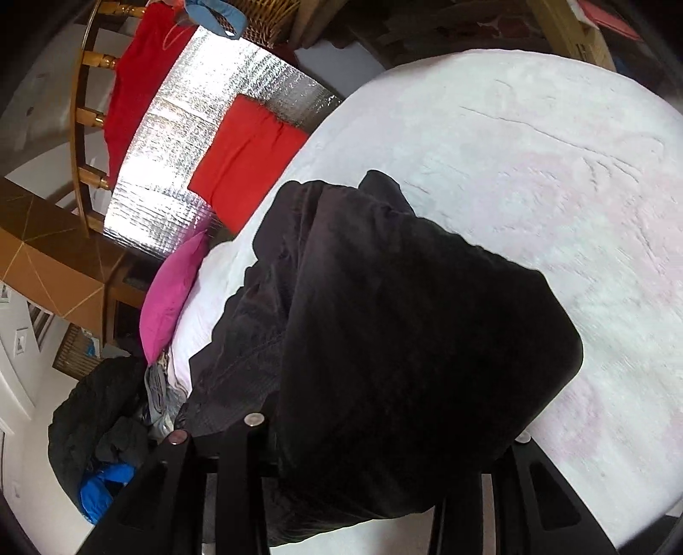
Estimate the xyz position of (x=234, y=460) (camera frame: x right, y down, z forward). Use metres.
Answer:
(-0.032, 0.046, 0.061)

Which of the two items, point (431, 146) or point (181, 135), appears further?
point (181, 135)

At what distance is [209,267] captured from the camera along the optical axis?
667mm

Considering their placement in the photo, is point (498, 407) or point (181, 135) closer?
point (498, 407)

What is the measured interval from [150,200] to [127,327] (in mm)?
573

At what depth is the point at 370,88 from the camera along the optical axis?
0.39 metres

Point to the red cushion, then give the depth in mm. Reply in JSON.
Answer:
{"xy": [243, 157], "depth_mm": 688}

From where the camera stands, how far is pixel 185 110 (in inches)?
24.44

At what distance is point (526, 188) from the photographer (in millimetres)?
117

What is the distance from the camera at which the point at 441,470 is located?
61 millimetres

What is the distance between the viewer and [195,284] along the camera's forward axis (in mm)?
662

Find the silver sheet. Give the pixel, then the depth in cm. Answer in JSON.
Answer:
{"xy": [187, 141], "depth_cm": 70.7}

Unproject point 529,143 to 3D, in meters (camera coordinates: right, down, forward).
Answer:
(0.121, -0.104, 0.118)

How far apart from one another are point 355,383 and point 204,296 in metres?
0.67

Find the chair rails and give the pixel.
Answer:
(91, 115)

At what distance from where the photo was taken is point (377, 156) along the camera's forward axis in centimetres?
26.0

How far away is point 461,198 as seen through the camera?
15.5 cm

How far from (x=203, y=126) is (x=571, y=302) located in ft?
3.51
